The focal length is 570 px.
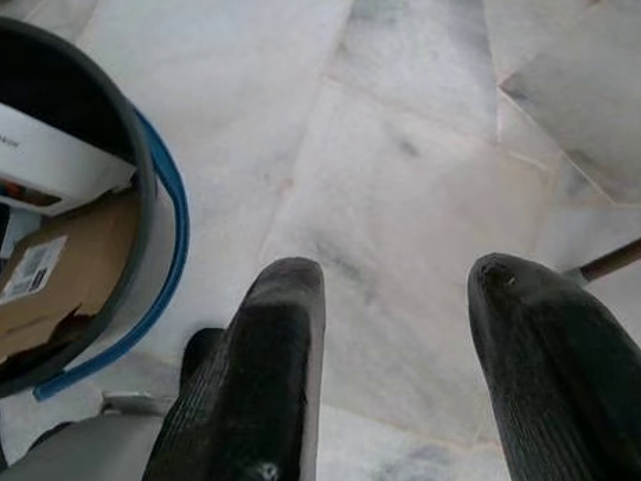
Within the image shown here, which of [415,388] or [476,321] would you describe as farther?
[415,388]

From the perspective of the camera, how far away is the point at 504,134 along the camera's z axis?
2.362ft

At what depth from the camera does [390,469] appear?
0.651m

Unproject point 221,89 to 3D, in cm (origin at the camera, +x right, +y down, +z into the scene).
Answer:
(-12.5, -19.1, 71.2)

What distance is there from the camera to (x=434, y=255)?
0.692m

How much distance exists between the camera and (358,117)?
0.713 m

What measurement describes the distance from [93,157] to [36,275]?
12.6cm

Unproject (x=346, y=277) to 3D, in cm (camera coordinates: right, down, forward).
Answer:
(3.2, 4.4, 68.1)

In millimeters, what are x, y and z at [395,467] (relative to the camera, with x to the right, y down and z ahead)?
(86, 261, 651)

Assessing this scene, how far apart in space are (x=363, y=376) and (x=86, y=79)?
0.430 m

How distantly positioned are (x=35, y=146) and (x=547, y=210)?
0.582 meters

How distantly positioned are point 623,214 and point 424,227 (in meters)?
0.259

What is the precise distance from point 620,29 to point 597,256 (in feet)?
1.028

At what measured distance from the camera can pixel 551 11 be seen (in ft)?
2.448

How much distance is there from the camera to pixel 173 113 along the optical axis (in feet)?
2.312

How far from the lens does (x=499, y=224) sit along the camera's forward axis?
0.703 metres

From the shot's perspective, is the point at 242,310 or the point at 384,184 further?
the point at 384,184

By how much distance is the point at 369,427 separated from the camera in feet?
2.149

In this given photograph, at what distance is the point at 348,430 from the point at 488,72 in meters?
0.481

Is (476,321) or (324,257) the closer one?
(476,321)

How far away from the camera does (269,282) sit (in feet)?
0.269
